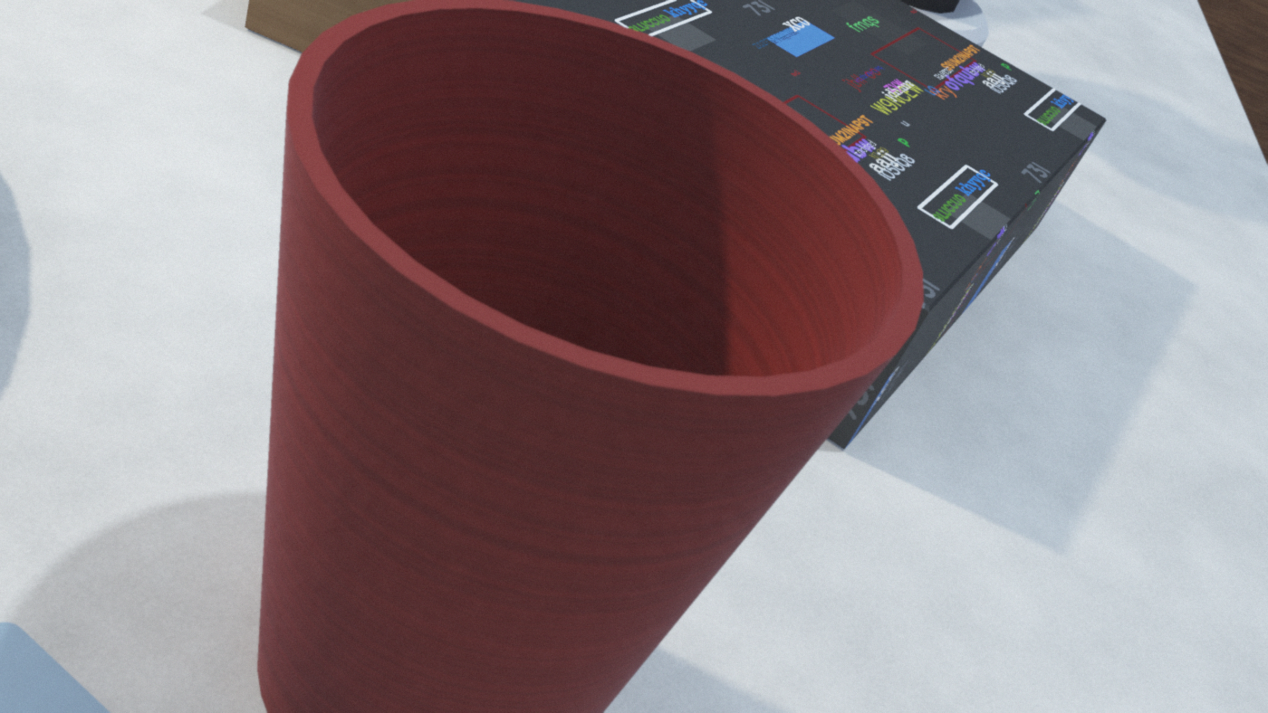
Is the gap between the camera and pixel (801, 458) smaller than 7 cm? (yes/no) -> no
Camera-wise, the cup @ (499, 438) or pixel (672, 294), which is closer? -> cup @ (499, 438)
What's the range from the camera to pixel (927, 48)? Use centimetres. Leave out the unit. -> 42.2
Depth estimate for pixel (461, 186), please. Use centimetres. Leave out the unit. -> 20.4
Is the camera more than 50 cm away from pixel (562, 267)? (yes/no) -> no
Say the depth of pixel (580, 299). Use centimetres. Leave out the unit. -> 22.0
What's the range from the camera to pixel (843, 172)? Use centimetres. Leave out the unit. -> 18.8
How far does pixel (461, 186) sit from the cup @ (499, 438)? Use centimetres. Leave out the unit. -> 7.4
